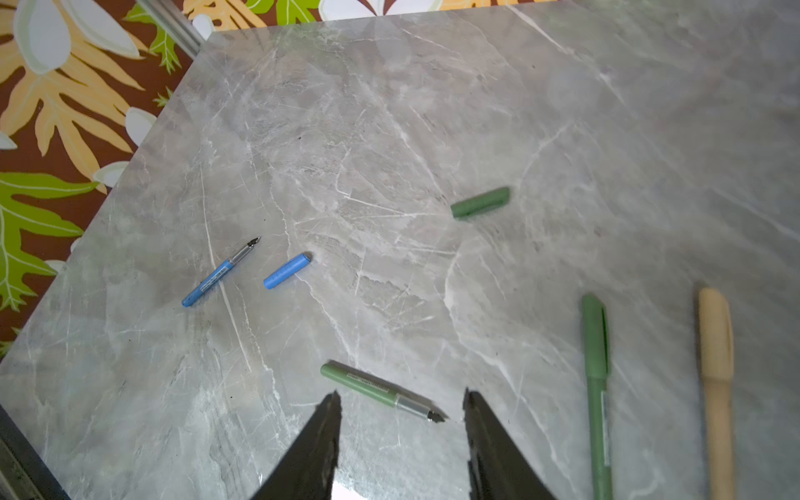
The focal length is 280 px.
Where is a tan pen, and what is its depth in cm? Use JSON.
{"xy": [715, 313], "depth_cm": 19.5}
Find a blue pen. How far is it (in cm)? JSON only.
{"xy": [226, 266], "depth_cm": 35.2}
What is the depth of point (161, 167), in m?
0.49
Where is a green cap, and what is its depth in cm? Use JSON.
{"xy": [596, 321], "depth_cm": 21.5}
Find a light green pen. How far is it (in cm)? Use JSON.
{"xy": [337, 372], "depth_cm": 26.4}
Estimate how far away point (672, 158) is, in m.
0.25
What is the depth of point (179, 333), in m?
0.35
